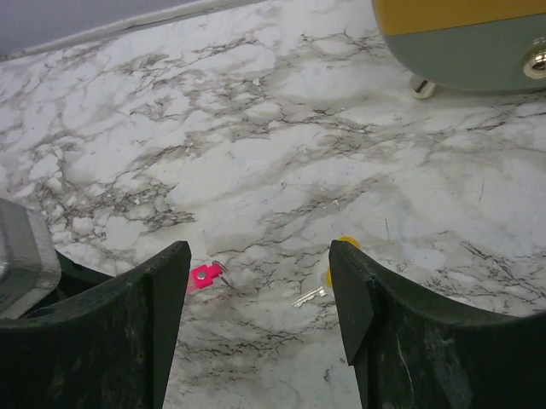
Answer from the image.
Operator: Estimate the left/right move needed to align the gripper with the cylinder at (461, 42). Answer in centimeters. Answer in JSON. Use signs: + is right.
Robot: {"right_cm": 14.7}
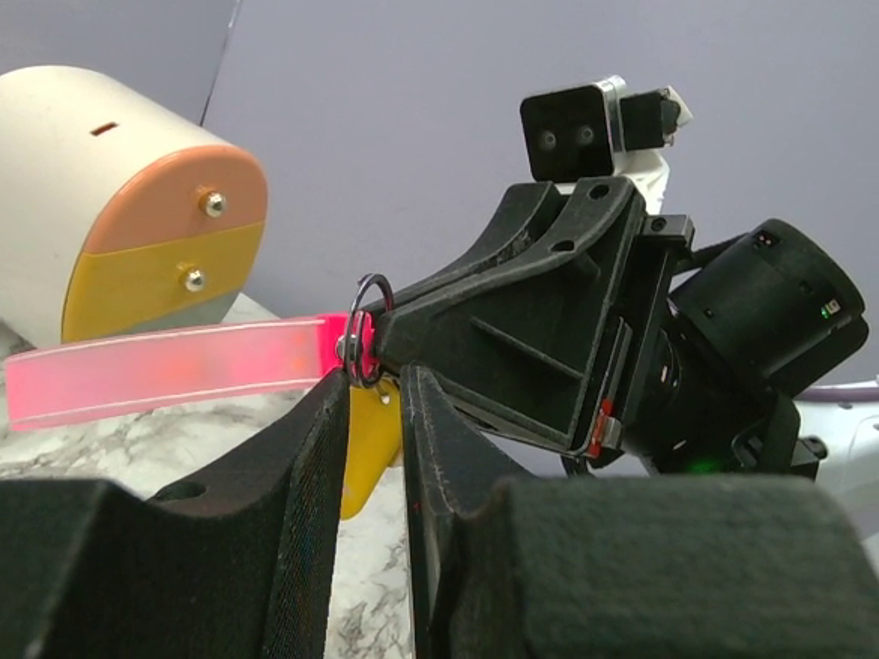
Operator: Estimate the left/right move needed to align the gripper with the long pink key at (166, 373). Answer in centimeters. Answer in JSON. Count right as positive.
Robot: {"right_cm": -4.8}
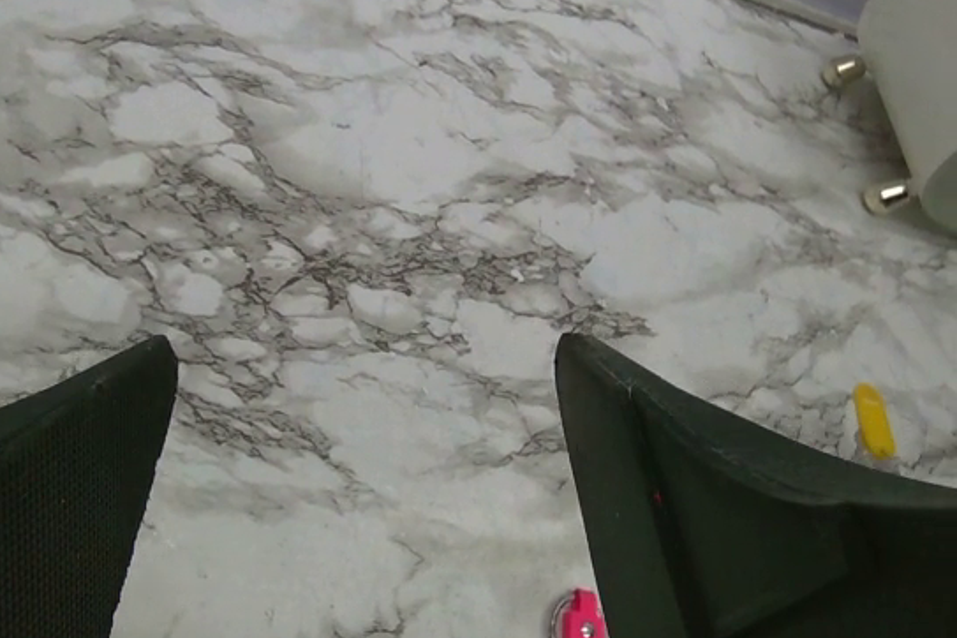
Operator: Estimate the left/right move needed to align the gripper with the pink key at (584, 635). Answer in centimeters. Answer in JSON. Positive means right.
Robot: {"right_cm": 9.0}
